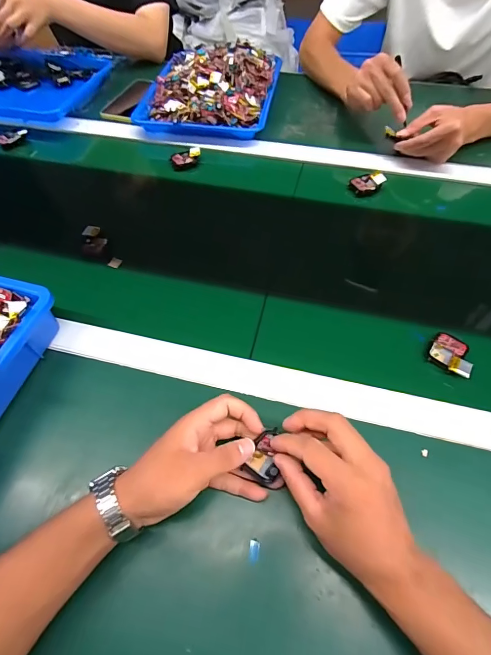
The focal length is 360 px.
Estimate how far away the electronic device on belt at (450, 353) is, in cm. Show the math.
Edge pixels: (429, 344), (472, 369)
True size ≈ 5.7 cm
Size in the image = √((472 - 429)² + (369 - 344)²) = 50 px
Distance from the camera = focal length × true size / size in the image = 360 × 5.7 / 50 = 41.0 cm
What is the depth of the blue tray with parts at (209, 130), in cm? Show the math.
Edge pixels: (145, 92), (271, 104)
True size ≈ 25.3 cm
Size in the image = √((271 - 145)² + (104 - 92)²) = 127 px
Distance from the camera = focal length × true size / size in the image = 360 × 25.3 / 127 = 71.7 cm
